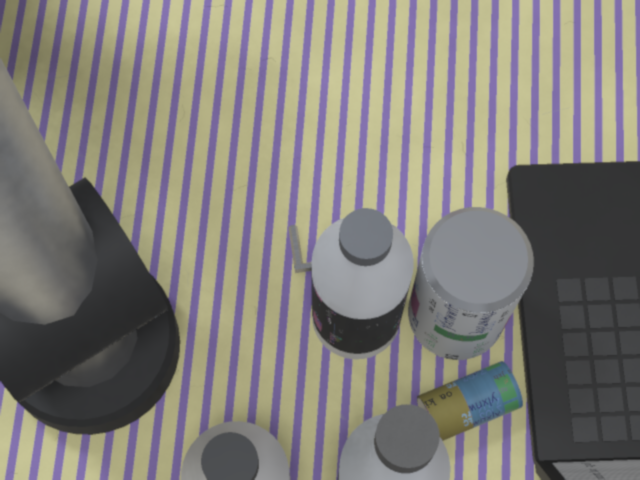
Prompt: Checking: how far is the surface at [410, 32] from my camera right now? No need to be exact.
Response: 90 cm

Prompt: Is the camera closer to the surface at [75, 177] than to the bottle at pixel [360, 284]?
Response: no

Prompt: Let me know whether the battery at pixel [472, 400] is farther from the camera than 200 cm.
Response: no

Prompt: Find the depth of the can at pixel [468, 282]. No need to be exact.
Response: 71 cm

Prompt: From the camera, how far is the surface at [578, 465]? No need to be exact.
Response: 77 cm

Prompt: How far into the scene is the surface at [10, 226], counting from the camera? No need to be exact.
Response: 56 cm

Prompt: Tell me the distance between the can at pixel [468, 282] and the bottle at pixel [360, 284]. No need to be exact.
Response: 6 cm

